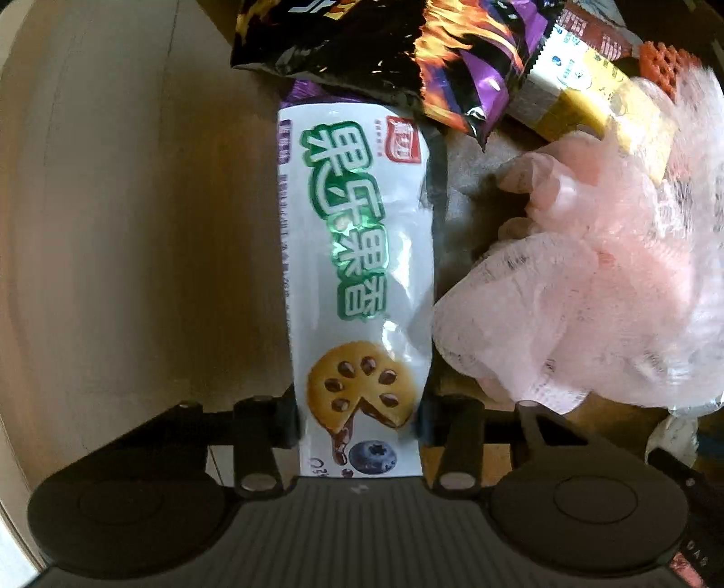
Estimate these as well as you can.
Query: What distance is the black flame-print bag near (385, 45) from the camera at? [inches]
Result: ~3.1 in
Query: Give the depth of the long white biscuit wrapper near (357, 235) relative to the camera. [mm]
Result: ~90 mm
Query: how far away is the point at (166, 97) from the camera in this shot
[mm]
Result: ~151 mm
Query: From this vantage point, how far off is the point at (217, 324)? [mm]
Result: ~165 mm
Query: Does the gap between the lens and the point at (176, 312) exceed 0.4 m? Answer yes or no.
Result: No
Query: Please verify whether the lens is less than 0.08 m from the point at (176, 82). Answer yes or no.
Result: No
